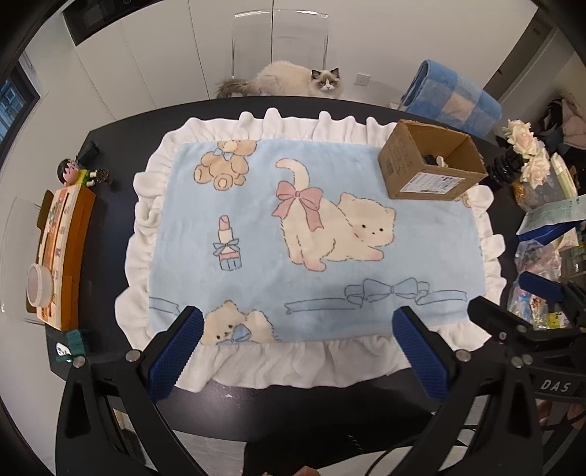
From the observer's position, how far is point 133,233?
1.227ft

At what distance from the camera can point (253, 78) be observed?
32.31 inches

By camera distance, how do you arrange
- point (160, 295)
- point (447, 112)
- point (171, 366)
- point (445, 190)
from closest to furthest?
point (171, 366), point (160, 295), point (445, 190), point (447, 112)

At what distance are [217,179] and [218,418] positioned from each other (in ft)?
1.491

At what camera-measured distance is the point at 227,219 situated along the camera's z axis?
0.386 m

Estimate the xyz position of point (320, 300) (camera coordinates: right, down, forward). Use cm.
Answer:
(3.8, 9.7, 36.5)

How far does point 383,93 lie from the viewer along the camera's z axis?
119.0cm

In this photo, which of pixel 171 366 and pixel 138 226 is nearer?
pixel 171 366

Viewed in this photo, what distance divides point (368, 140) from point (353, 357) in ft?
1.482

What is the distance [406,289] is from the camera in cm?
38.1

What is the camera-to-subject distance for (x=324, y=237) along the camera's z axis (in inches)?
15.62

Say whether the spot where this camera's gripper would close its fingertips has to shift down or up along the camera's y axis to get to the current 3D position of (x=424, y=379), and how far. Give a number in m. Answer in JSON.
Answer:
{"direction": "down", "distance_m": 0.023}

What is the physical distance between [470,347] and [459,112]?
850mm

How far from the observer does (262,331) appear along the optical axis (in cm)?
34.1

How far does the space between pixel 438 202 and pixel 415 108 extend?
19.88 inches

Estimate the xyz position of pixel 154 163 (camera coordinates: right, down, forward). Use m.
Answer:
(-0.325, -0.177, 0.411)

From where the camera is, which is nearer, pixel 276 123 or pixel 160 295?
pixel 160 295

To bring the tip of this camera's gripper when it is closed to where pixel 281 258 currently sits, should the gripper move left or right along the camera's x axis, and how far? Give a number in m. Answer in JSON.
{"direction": "left", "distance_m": 0.028}

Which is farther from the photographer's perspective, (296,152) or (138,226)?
(296,152)

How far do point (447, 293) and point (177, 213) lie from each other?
1.854ft

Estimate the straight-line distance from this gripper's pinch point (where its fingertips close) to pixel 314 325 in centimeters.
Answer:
24.5

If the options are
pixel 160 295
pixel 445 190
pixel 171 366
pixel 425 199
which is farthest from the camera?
pixel 425 199

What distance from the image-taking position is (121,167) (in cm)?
41.5

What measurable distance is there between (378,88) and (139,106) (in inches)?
66.99

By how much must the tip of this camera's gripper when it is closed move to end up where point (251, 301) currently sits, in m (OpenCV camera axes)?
(-0.076, 0.063, 0.224)

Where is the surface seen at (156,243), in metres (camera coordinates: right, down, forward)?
(-0.265, 0.003, 0.359)

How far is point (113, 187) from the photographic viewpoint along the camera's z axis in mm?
400
